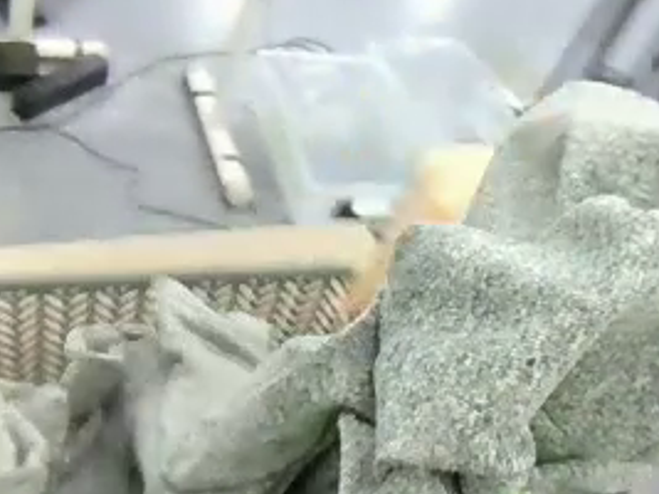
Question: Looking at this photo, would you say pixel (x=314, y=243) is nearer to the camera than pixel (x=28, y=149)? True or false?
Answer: True.

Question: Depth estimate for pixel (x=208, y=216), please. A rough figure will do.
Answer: ~2.1 m.

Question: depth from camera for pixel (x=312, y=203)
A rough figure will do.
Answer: ~2.1 m.

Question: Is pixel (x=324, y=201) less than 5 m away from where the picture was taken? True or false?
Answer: True.

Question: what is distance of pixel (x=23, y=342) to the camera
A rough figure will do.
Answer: ~0.6 m.

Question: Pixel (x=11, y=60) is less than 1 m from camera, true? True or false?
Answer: False.

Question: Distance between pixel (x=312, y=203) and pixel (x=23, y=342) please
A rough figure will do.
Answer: ~1.5 m.

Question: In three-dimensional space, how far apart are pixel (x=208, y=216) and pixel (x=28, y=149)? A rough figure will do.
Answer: ~0.5 m.

